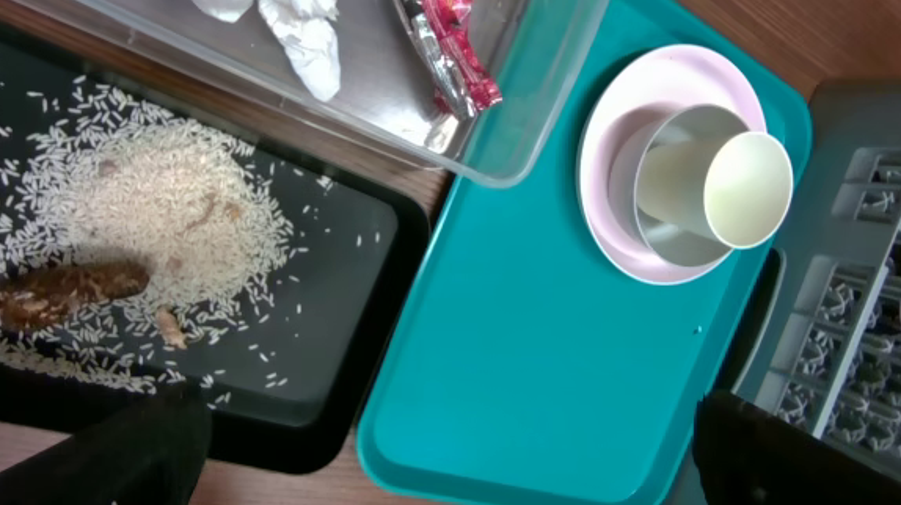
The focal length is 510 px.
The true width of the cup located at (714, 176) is four inches.
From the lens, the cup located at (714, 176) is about twelve inches away.
